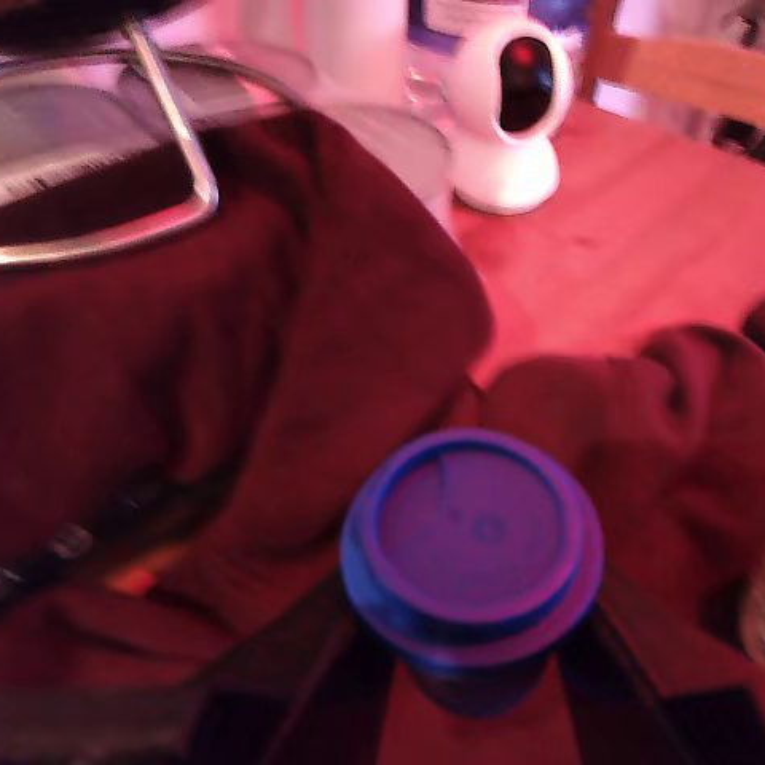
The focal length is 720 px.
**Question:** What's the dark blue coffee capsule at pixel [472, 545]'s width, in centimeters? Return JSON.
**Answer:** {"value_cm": 3.2}

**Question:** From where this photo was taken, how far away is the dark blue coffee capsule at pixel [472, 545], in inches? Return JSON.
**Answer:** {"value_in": 3.6}

